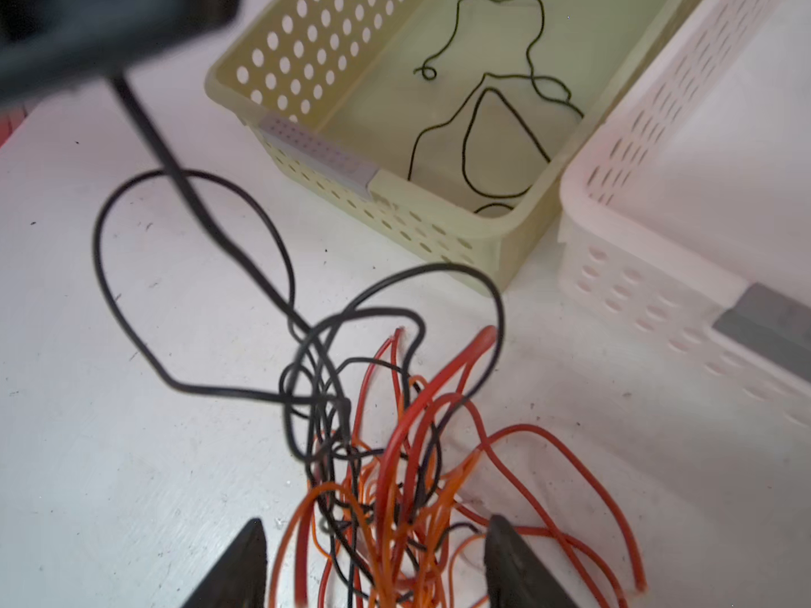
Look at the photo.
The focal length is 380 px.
After a 0.3 meters push forward along its pointing axis, is the end effector still shy of the white perforated plastic basket @ (685, 231)? Answer yes or no.
no
After a 0.1 meters push forward along its pointing axis, is the end effector still shy of the pale green perforated plastic basket @ (316, 79)? Answer yes or no.
yes
Left or right: which way must the jaws travel to line up with the white perforated plastic basket @ (685, 231)?
Right, as far as I can tell.
Does the pale green perforated plastic basket @ (316, 79) sit on the left-hand side of the gripper in this picture? Answer yes or no.
yes
